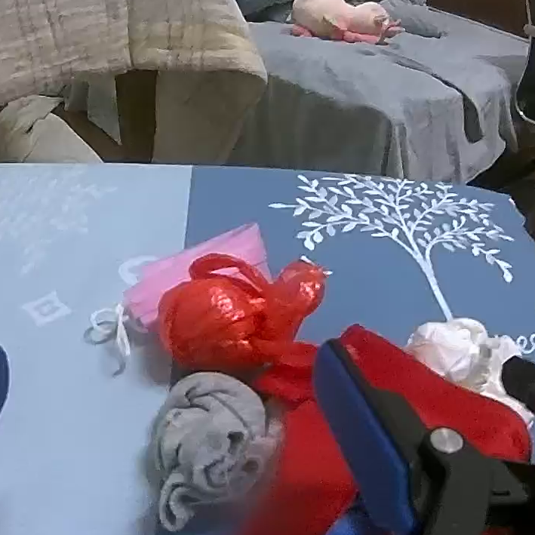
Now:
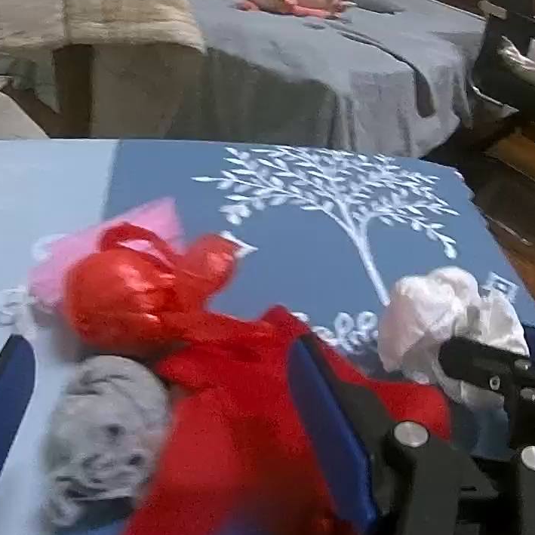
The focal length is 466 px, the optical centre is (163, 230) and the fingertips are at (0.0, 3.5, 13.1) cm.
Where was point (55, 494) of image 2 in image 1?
[170, 500]
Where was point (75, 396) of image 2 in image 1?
[179, 409]
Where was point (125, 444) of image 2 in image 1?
[243, 450]
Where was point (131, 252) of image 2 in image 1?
[224, 279]
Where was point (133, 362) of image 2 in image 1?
[233, 378]
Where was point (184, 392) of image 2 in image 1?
[283, 406]
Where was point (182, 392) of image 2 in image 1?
[280, 405]
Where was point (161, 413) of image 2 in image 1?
[261, 424]
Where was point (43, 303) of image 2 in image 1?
[138, 323]
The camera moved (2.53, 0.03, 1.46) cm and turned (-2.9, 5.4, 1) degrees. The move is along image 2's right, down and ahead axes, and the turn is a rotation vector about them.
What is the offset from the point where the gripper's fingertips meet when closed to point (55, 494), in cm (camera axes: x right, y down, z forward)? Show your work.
Match in image 1: (170, 500)
Lens distortion: too large to triangulate
Estimated depth ≈ 13.2 cm
Right of the camera ≈ -3.5 cm
Down from the camera ≈ 8.7 cm
Offset = (right, down, depth) − fingertips = (-3.5, 8.7, 13.2) − (0.0, 3.5, 13.1) = (-3.5, 5.2, 0.1) cm
If I closed now, would that point be between the fingertips? no
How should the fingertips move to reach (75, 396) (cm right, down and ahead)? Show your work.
Match in image 1: (179, 409)
Lens distortion: too large to triangulate
Estimated depth ≈ 17.2 cm
Right of the camera ≈ -3.5 cm
Down from the camera ≈ 6.5 cm
Offset = (right, down, depth) − fingertips = (-3.5, 6.5, 17.2) − (0.0, 3.5, 13.1) = (-3.5, 3.0, 4.1) cm
If I closed now, would that point be between the fingertips? no
